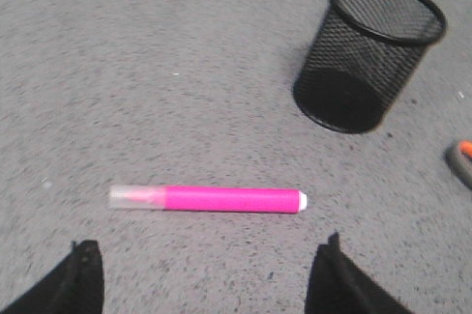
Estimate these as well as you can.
<question>How far should the hand move laterally to line up with the pen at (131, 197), in inches? Count right as positive.</question>
<answer>-1.9</answer>
<question>Tell me whether the jaws would still fall short of the pen once pushed 5 in along their axis. (yes/no)</question>
<answer>Yes</answer>
